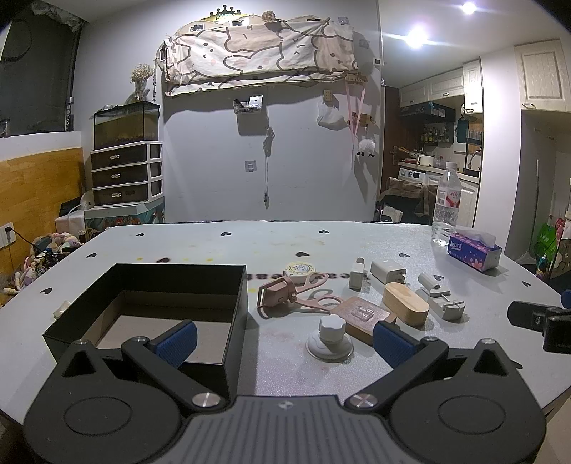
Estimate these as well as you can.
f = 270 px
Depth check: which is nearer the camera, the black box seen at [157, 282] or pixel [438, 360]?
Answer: pixel [438, 360]
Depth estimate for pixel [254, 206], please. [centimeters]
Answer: 131.1
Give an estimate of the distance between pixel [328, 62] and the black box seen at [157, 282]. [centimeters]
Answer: 123.2
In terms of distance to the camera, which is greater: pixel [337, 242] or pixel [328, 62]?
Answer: pixel [328, 62]
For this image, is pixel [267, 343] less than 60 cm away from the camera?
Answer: yes
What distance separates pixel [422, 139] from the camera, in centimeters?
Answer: 297.3
